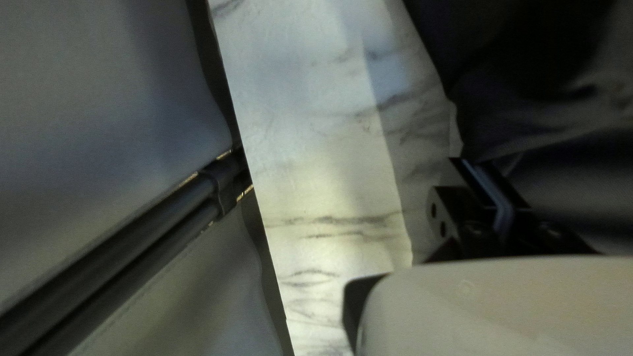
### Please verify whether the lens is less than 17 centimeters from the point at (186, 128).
no

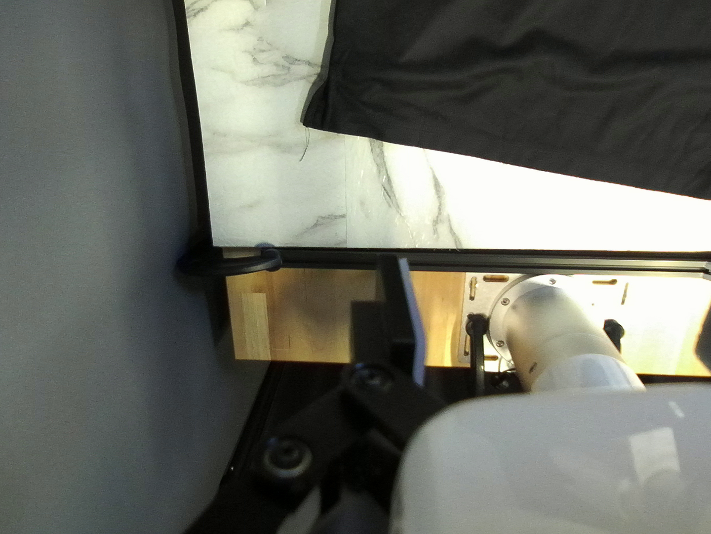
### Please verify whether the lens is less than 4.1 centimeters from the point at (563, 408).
no

